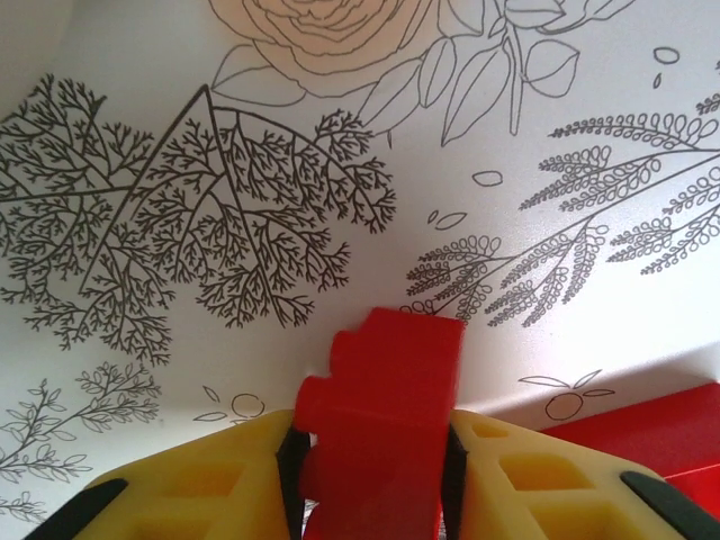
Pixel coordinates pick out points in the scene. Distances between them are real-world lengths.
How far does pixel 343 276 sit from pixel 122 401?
60 millimetres

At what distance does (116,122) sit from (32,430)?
78 millimetres

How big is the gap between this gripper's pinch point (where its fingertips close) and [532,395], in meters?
0.038

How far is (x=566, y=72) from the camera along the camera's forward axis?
73 mm

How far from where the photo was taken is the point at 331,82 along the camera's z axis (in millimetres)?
74

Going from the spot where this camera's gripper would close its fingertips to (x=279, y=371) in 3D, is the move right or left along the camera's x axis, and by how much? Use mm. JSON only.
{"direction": "left", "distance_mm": 20}

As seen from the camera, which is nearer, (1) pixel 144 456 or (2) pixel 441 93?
(2) pixel 441 93

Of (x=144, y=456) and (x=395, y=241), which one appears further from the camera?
(x=144, y=456)

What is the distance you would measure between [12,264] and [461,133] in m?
0.091

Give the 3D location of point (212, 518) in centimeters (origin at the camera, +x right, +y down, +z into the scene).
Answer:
(-2.0, 3.2, 5.6)

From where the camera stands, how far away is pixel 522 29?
0.071 meters

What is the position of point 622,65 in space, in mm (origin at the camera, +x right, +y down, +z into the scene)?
(44, -35, 73)

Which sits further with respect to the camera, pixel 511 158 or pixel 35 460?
pixel 35 460

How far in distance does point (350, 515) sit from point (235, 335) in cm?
4.2

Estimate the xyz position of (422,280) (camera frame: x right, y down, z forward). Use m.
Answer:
(0.012, 0.002, 0.088)

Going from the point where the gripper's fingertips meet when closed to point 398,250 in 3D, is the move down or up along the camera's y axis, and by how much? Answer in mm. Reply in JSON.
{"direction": "up", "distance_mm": 38}

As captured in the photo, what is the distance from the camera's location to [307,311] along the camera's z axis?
0.091 meters

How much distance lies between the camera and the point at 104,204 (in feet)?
0.268

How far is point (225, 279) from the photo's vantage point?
0.088 meters

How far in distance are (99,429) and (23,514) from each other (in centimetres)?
3.9

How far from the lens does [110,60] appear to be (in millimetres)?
72

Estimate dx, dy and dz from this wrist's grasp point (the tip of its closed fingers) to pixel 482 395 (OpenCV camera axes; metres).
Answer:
(0.025, -0.006, 0.006)

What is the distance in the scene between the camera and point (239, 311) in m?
0.091

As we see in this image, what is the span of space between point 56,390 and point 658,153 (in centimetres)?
13.4

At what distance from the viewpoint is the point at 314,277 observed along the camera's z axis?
0.088m
